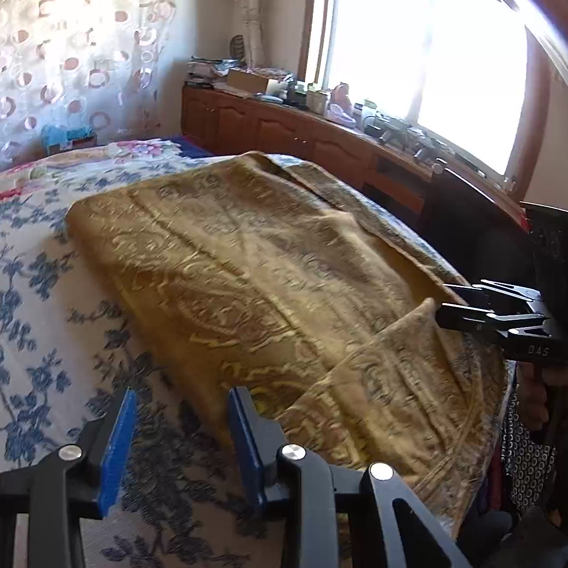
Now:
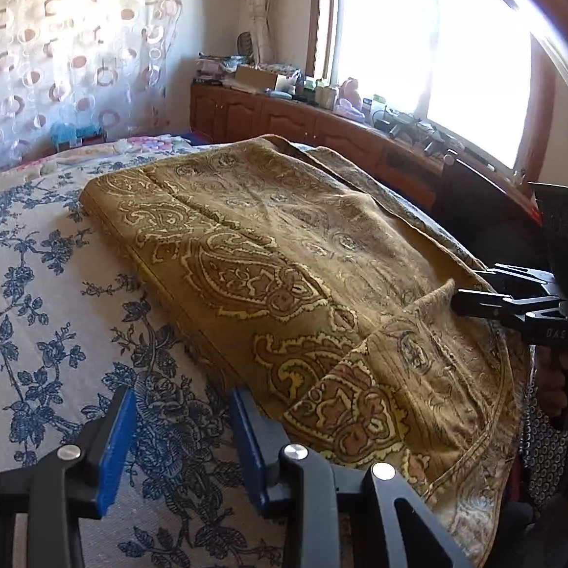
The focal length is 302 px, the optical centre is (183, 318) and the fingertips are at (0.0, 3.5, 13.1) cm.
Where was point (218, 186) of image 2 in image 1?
[198, 210]
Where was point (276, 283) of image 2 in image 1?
[247, 315]
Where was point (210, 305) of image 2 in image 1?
[183, 332]
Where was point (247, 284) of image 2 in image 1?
[218, 314]
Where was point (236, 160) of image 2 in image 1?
[218, 181]
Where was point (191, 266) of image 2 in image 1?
[166, 294]
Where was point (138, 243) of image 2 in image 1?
[119, 270]
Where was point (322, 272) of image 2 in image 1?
[292, 303]
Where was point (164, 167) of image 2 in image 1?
[147, 188]
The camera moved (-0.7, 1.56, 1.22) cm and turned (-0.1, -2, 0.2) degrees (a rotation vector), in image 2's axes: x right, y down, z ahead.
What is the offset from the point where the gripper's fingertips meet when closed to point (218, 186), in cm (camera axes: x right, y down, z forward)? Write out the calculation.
In image 1: (198, 210)
Lens distortion: too large to triangulate
Estimated depth ≈ 22.9 cm
Right of the camera ≈ 2.8 cm
Down from the camera ≈ -10.8 cm
Offset = (right, down, depth) − fingertips = (2.8, -10.8, 22.9) − (0.0, 3.5, 13.1) = (2.8, -14.3, 9.8) cm
If I closed now, would that point be between the fingertips? no
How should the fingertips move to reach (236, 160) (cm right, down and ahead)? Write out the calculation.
In image 1: (218, 181)
Lens distortion: too large to triangulate
Estimated depth ≈ 25.8 cm
Right of the camera ≈ 5.0 cm
Down from the camera ≈ -15.1 cm
Offset = (right, down, depth) − fingertips = (5.0, -15.1, 25.8) − (0.0, 3.5, 13.1) = (5.0, -18.6, 12.7) cm
If I closed now, would that point be between the fingertips? no
